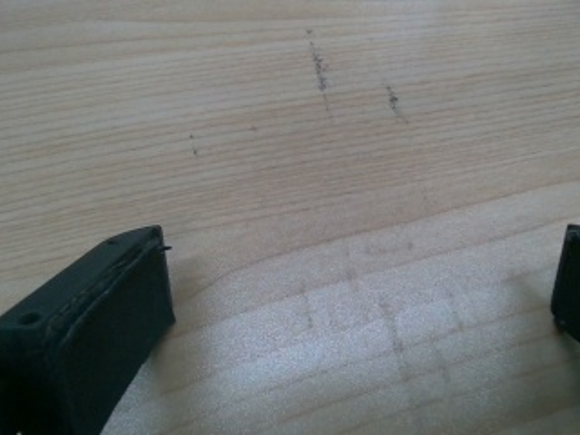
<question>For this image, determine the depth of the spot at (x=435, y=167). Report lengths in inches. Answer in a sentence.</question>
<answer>The depth is 4.4 inches.</answer>
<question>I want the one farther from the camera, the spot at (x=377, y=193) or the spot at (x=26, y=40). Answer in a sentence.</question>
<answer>The spot at (x=26, y=40) lies farther out.</answer>
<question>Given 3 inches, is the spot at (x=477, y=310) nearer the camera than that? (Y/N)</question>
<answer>N</answer>
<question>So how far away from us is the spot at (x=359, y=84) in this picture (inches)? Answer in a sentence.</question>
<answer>It's roughly 5.1 inches from the lens.</answer>
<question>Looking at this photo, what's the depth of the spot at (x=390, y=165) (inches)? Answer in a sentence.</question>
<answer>I'd estimate 4.5 inches.</answer>
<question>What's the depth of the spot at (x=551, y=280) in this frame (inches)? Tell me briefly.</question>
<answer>3.7 inches.</answer>
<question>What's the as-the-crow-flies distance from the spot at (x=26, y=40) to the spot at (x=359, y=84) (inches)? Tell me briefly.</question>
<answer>Approximately 4.7 inches.</answer>
